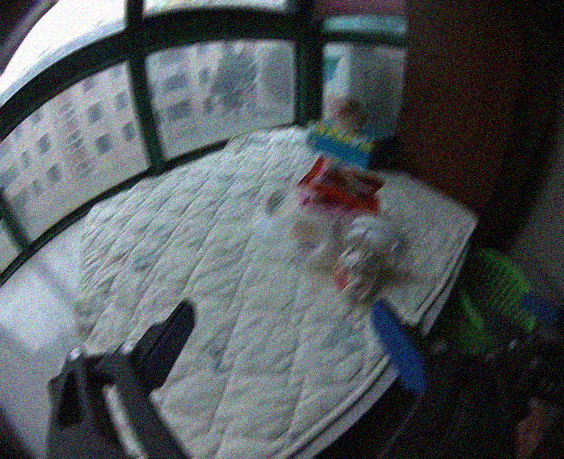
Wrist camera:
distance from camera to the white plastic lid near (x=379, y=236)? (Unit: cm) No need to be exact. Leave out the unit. 24
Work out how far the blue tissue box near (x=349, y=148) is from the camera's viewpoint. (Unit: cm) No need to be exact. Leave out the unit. 52
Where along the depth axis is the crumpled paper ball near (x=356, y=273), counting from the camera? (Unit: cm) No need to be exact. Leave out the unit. 25
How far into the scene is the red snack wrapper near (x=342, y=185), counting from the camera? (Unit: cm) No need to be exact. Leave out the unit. 29
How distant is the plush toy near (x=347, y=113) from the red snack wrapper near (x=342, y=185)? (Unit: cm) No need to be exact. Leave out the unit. 28
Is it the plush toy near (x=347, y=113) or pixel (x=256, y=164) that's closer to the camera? plush toy near (x=347, y=113)
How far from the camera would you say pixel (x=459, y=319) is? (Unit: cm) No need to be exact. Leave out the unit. 31
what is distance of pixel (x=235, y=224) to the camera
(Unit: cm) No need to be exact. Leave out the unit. 38
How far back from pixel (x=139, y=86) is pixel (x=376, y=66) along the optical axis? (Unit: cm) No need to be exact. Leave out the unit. 49
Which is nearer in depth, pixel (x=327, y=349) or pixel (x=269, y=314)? pixel (x=327, y=349)
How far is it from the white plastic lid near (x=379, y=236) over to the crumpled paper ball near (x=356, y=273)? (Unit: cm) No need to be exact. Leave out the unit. 5
